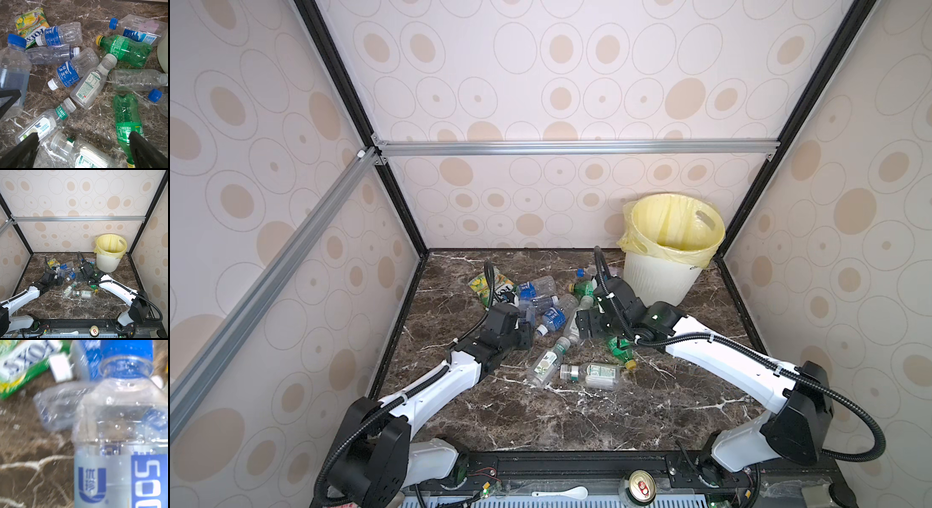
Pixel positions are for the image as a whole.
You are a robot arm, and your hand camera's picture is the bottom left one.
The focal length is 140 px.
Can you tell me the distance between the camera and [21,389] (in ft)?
0.81

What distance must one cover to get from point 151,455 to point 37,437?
0.623 feet

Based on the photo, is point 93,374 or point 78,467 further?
point 93,374

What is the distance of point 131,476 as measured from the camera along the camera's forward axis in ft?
0.17

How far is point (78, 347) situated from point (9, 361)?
9.6cm

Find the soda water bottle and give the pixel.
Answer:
[126, 445]

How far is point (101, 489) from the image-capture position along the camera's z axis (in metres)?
0.06

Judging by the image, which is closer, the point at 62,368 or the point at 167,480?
the point at 167,480

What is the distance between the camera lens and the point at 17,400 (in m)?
0.24

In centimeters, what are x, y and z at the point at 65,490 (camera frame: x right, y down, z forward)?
(-2.2, 8.2, 19.6)

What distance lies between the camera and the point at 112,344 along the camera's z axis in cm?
7.7

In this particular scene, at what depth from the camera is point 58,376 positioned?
214 millimetres

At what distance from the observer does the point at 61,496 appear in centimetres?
19.3

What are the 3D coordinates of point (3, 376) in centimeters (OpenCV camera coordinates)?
(-9.8, -5.7, 22.9)

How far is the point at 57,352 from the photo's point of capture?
24.8 centimetres

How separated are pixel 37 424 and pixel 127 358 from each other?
179 millimetres
